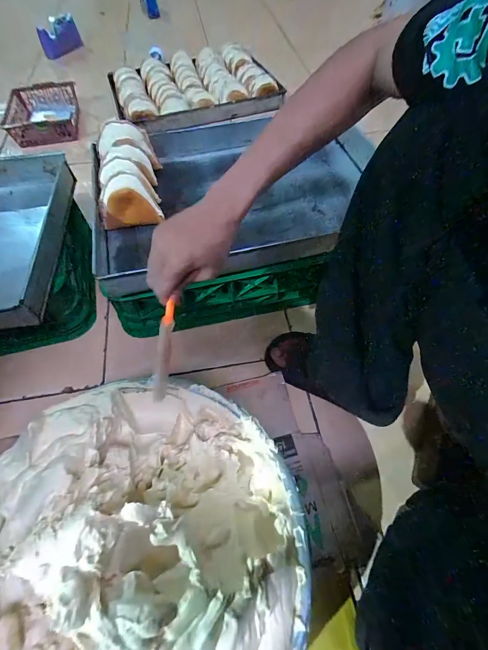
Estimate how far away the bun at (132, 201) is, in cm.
61.8
